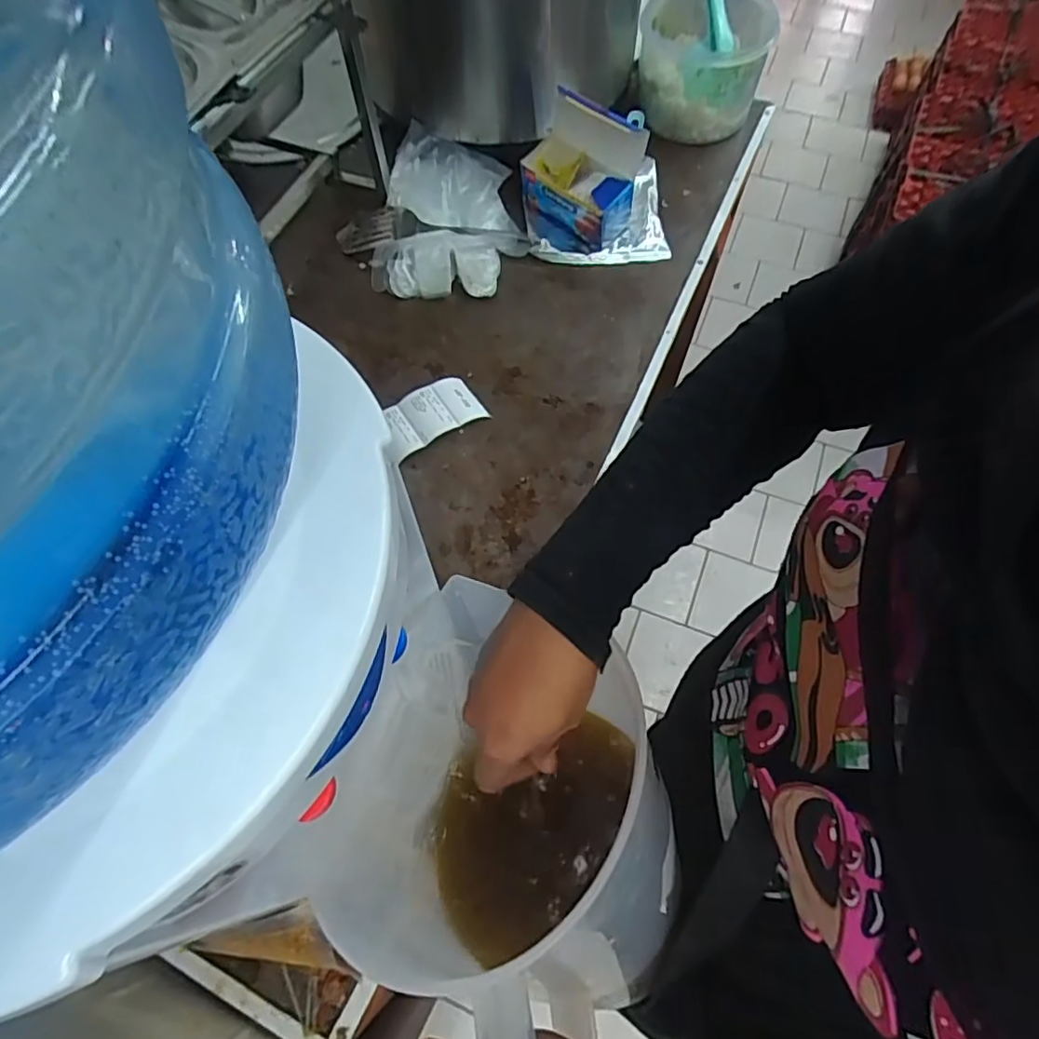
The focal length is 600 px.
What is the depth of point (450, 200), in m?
0.71
